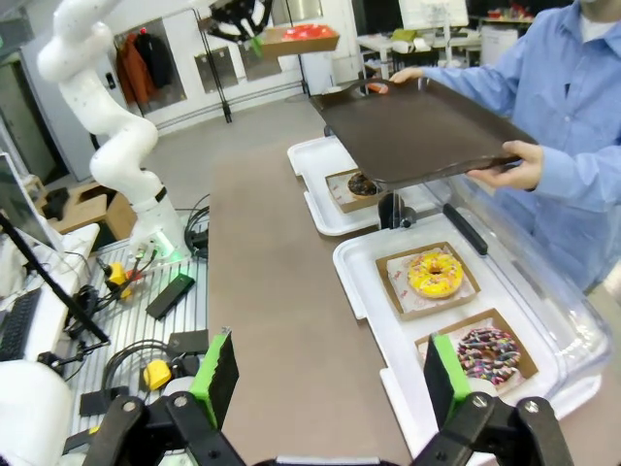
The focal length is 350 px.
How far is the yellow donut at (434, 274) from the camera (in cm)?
59.0
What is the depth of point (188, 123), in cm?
406.4
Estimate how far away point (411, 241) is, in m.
0.657
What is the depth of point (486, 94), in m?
0.692
